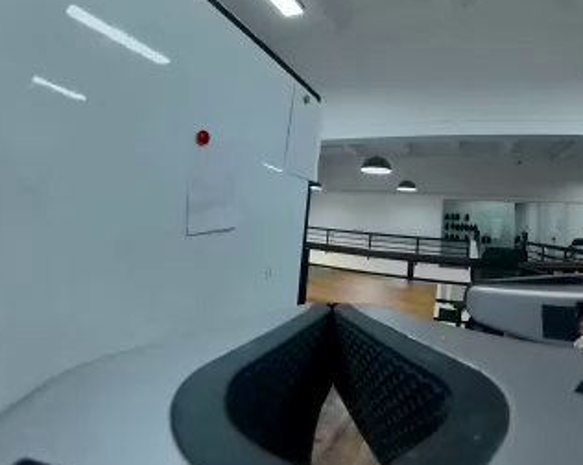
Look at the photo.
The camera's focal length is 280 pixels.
the depth at the sheet at (213, 207)? (in m) A rough figure will do. Answer in a sentence. The depth is 0.6 metres.
What's the spatial distance between point (318, 331) and the sheet at (213, 207)? (in m) A rough figure will do. Tell me briefly. About 0.5 metres, straight-line.
Out of point (451, 340) and point (358, 76), which is closer in? Answer in a sentence. Point (451, 340) is closer to the camera.
Is distance camera to point (471, 95) smaller than 5 metres? Yes.
